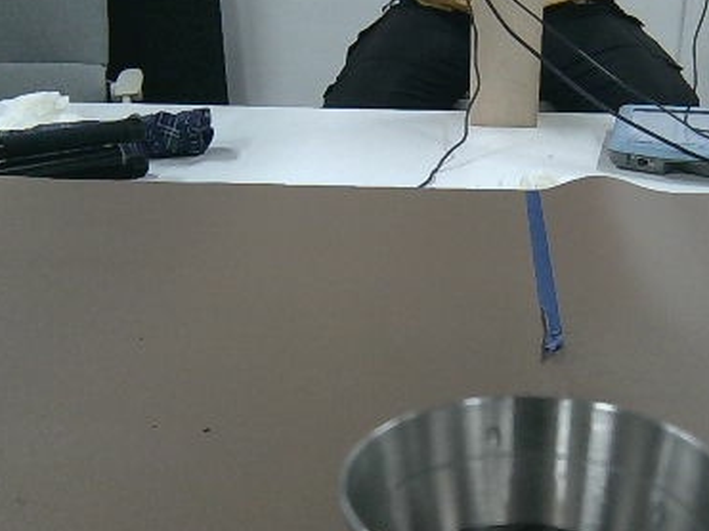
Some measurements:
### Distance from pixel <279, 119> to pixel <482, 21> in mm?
314mm

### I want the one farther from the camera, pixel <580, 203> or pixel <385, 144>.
Pixel <385, 144> is the farther one.

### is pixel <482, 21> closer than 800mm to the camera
No

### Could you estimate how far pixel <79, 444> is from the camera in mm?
Roughly 359mm.

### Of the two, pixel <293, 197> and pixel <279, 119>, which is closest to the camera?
It's pixel <293, 197>.

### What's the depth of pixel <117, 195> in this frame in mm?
I'd estimate 647mm.

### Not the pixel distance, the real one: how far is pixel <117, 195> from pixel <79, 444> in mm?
I'd say 317mm.

